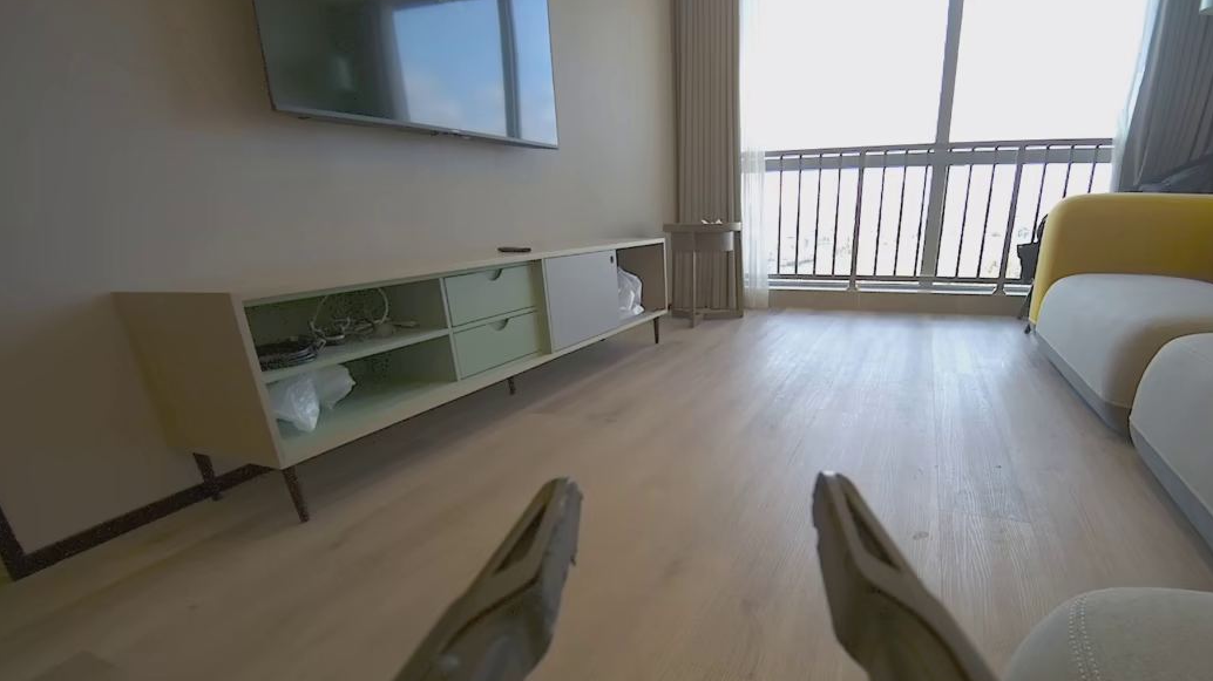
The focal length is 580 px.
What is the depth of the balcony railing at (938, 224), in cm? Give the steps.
True size ≈ 73.8 cm
Edge pixels: (936, 153), (941, 282)
Apparent size = sqrt((941 - 936)^2 + (282 - 153)^2) = 129 px
Distance from the camera = focal length * true size / apparent size = 580 * 73.8 / 129 = 331.8 cm
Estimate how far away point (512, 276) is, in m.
1.786
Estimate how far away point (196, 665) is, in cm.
86.8
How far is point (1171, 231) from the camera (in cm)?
215.2
